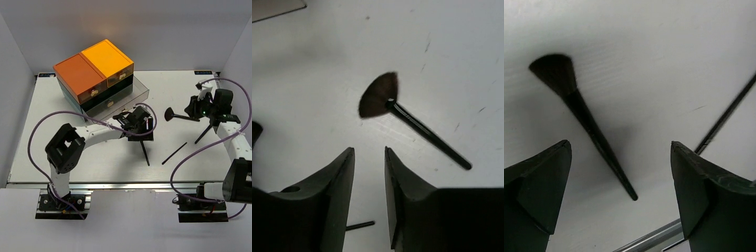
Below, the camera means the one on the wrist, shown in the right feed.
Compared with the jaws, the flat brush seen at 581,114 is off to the left.
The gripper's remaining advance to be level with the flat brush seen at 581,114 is 39 millimeters.
